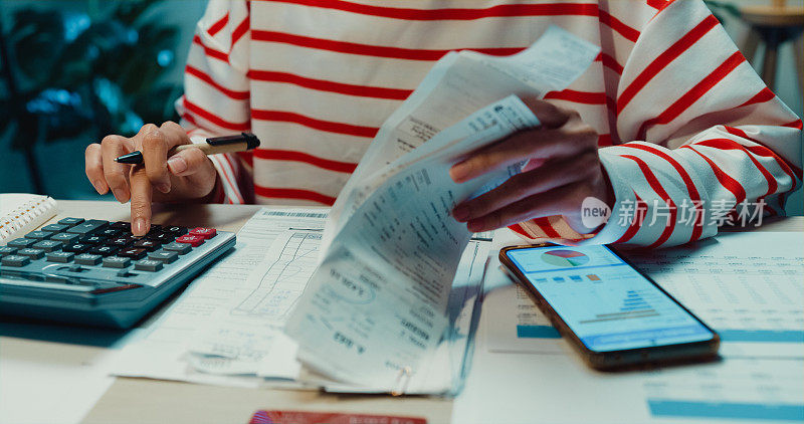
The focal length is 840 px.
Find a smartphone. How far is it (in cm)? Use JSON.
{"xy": [608, 307], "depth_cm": 54.9}
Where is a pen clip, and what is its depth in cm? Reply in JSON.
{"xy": [235, 139], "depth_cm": 81.6}
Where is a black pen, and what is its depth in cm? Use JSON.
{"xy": [204, 147], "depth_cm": 79.6}
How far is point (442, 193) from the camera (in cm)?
56.3
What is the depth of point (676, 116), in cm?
81.4
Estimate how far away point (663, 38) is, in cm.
80.6
